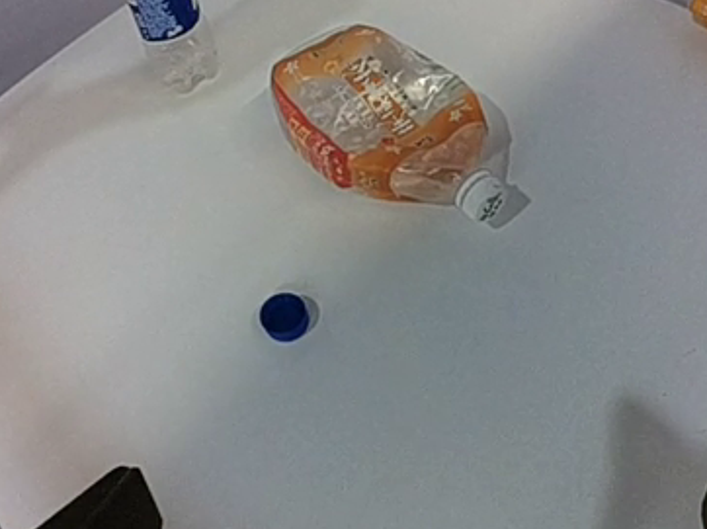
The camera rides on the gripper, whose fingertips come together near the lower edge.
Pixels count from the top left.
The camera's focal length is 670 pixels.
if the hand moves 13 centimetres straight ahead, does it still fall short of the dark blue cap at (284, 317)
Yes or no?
Yes.

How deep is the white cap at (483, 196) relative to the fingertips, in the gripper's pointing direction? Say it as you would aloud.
Thirty-one centimetres.

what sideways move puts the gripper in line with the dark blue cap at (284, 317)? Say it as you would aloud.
Nine centimetres left.

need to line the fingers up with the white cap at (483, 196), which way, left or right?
Right.

